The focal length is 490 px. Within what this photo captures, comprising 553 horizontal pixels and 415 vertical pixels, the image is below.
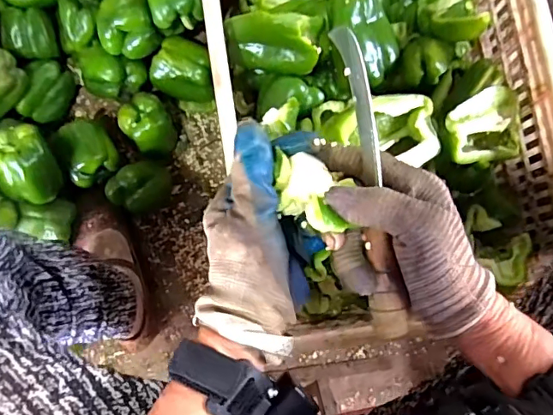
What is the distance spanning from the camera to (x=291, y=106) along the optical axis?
574mm

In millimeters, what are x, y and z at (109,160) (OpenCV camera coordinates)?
(-232, -65, 690)

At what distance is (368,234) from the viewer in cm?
31.4

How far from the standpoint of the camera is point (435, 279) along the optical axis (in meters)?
0.284

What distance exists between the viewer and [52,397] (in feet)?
0.993

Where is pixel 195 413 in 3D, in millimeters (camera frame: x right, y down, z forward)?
(-46, 117, 280)

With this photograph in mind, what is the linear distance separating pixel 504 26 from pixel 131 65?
48.8 cm

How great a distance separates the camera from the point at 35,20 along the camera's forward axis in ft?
2.265

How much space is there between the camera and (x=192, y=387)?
284 mm

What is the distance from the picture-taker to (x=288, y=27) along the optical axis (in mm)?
535

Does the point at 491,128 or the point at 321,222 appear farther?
the point at 491,128

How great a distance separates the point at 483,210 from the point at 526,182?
0.060 m

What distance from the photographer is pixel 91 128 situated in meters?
0.685

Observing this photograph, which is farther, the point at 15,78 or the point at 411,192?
the point at 15,78

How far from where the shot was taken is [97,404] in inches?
12.33

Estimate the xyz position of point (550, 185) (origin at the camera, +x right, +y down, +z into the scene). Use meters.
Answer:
(0.291, -0.023, 0.512)

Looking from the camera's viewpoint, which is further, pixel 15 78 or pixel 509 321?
pixel 15 78

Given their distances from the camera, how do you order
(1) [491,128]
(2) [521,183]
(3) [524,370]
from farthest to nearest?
(2) [521,183], (1) [491,128], (3) [524,370]

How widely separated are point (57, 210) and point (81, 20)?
0.269 m

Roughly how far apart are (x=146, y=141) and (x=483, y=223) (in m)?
0.446

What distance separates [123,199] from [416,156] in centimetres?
39.1

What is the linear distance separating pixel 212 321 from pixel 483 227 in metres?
0.379

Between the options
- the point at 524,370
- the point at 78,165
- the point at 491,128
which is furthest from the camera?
the point at 78,165
